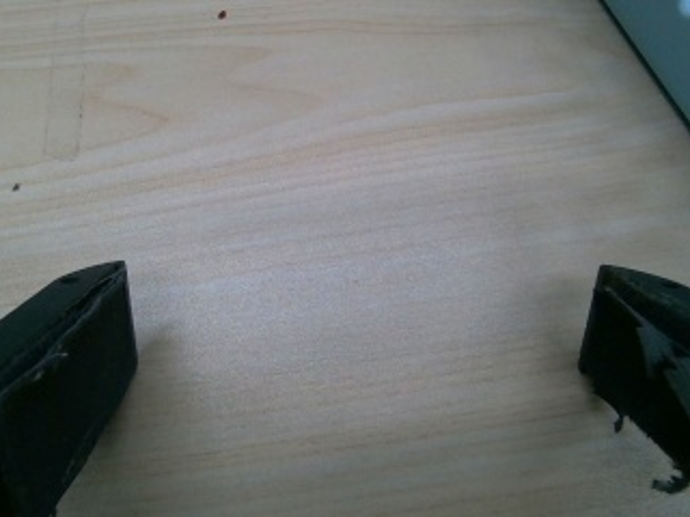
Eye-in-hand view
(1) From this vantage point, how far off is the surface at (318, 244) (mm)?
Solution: Around 109 millimetres.
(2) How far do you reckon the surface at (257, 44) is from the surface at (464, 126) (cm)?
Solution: Around 6.5 centimetres.
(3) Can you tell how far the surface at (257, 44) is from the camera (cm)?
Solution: Around 13.7 centimetres.
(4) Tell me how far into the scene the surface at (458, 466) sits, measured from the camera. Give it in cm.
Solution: Around 9.0 centimetres.
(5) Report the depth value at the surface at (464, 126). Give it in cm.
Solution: Around 12.7 centimetres.
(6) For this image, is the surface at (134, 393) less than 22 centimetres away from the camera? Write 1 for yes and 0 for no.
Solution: 1
